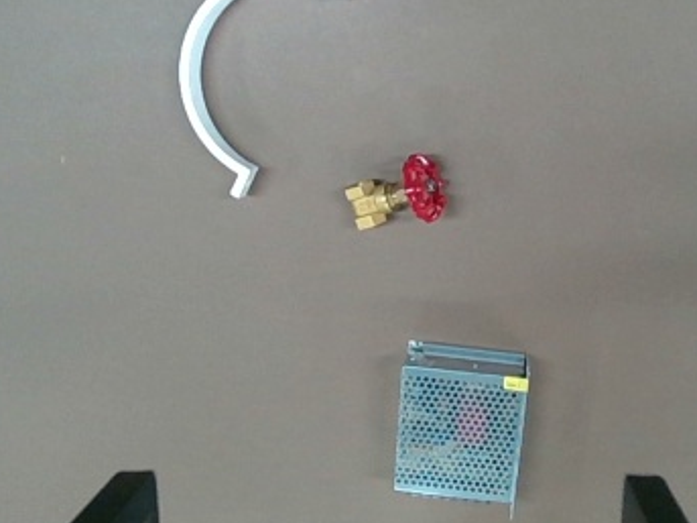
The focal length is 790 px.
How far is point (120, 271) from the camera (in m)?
0.659
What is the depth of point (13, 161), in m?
0.647
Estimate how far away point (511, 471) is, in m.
0.627
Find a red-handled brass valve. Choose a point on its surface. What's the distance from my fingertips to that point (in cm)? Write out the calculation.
Where the fingertips would meet: at (389, 518), depth ≈ 16.4 cm
Red-handled brass valve: at (421, 192), depth ≈ 57.8 cm
Ahead = object depth - fingertip depth = 57.8 - 16.4 = 41.4 cm
Right of the fingertips ≈ -0.3 cm
Down from the fingertips ≈ -8.3 cm
Straight-line distance = sqrt(ahead^2 + right^2 + down^2) = sqrt(41.4^2 + (-0.3)^2 + (-8.3)^2) = 42.2 cm
